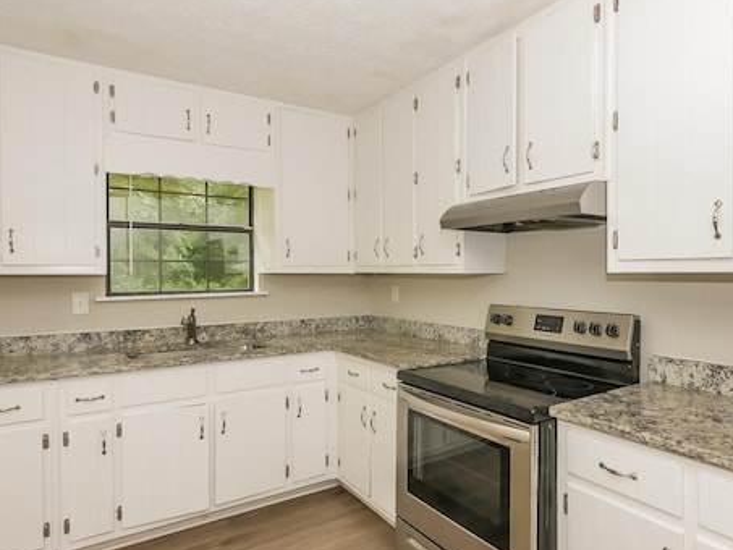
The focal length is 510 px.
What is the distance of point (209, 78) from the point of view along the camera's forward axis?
2829 mm

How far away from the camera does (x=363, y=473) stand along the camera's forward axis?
2.81 m

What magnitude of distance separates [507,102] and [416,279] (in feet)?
4.83

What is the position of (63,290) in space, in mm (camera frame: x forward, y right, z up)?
(2889, -1681, -88)

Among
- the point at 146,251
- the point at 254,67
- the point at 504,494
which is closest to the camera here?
the point at 504,494

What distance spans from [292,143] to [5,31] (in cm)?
149

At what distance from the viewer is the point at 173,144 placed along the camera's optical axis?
2894 millimetres

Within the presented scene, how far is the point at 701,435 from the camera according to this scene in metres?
1.34

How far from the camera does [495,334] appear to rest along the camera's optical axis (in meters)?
2.57

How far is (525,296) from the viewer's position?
8.40 feet

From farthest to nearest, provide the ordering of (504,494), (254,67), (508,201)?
1. (254,67)
2. (508,201)
3. (504,494)

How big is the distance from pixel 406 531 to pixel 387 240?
1.61 metres

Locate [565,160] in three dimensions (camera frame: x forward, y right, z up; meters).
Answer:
(1.95, 0.78, 0.44)

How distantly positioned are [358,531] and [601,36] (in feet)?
8.30

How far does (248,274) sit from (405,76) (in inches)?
65.2

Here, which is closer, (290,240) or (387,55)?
(387,55)

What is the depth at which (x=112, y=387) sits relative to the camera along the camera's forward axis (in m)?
2.47

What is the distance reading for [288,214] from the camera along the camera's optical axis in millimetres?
3273

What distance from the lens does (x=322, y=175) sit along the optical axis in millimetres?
3392

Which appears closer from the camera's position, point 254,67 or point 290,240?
point 254,67

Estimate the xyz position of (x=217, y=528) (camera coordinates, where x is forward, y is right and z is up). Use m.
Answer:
(2.72, -0.79, -1.36)

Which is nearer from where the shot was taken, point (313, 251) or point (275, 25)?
point (275, 25)

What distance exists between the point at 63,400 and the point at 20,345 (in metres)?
0.64
